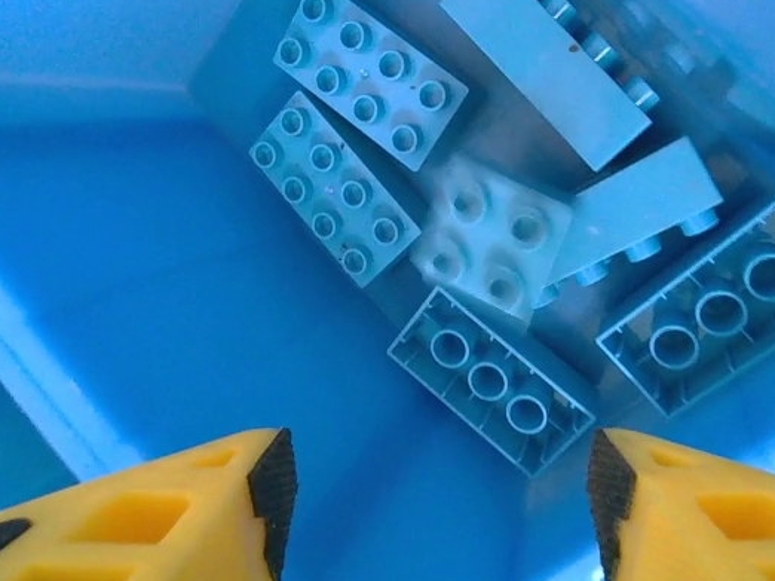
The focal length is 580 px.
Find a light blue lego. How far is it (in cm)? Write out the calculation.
Position in the image: (520, 397)
Opposite edges: (419, 309), (572, 441)
Size in the image = sqrt((572 - 419)**2 + (441 - 309)**2) = 202 px
Physical size ~ 6.7 cm
Depth = focal length * physical size / size in the image = 580 * 6.7 / 202 = 19.2 cm
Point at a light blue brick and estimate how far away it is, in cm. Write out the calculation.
Position in the image: (530, 45)
Opposite edges: (516, 87), (575, 30)
Size in the image = sqrt((575 - 516)**2 + (87 - 30)**2) = 82 px
Physical size ~ 2.1 cm
Depth = focal length * physical size / size in the image = 580 * 2.1 / 82 = 14.9 cm
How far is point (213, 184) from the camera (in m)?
0.205
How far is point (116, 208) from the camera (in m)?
0.167
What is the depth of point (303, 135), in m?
0.197
